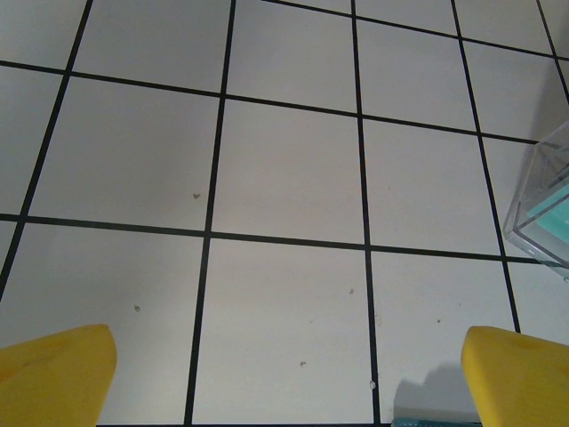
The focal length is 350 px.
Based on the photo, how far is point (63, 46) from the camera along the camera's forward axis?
9.11 inches

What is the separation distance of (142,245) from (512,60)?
0.346 meters

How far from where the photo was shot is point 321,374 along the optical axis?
192 millimetres

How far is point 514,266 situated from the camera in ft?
0.784

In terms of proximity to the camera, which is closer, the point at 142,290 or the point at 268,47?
the point at 142,290

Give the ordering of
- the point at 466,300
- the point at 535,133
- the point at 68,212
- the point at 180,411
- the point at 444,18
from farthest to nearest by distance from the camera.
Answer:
1. the point at 444,18
2. the point at 535,133
3. the point at 466,300
4. the point at 68,212
5. the point at 180,411

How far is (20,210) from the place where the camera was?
0.191 meters

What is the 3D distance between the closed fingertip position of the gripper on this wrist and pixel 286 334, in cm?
10.7

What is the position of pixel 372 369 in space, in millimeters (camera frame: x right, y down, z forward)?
(51, 87, 198)

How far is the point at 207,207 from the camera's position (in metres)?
0.212

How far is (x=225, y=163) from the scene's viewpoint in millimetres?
224

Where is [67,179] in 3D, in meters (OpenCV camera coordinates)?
(-0.125, -0.021, 0.202)

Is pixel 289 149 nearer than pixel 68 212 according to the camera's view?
No

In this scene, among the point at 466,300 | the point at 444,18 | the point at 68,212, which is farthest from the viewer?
the point at 444,18

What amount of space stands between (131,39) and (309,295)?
21.2 cm

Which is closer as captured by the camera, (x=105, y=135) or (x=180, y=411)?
(x=180, y=411)

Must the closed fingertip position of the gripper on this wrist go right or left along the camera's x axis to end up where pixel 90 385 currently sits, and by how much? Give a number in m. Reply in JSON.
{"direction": "left", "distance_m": 0.047}

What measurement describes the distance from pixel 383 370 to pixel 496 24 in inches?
12.96

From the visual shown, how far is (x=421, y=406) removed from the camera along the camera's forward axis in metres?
0.196

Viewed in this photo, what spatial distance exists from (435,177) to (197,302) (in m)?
0.183

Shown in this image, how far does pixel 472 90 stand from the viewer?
290 millimetres

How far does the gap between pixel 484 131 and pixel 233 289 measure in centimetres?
23.0

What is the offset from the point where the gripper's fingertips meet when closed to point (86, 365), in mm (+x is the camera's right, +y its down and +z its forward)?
(-47, 1, -12)

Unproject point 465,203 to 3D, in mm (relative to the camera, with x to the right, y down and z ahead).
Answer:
(130, -9, 249)

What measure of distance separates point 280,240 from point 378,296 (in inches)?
2.69

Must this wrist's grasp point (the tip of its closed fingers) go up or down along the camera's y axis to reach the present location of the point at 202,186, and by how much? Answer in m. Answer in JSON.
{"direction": "up", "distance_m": 0.052}

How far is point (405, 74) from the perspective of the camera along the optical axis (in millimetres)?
282
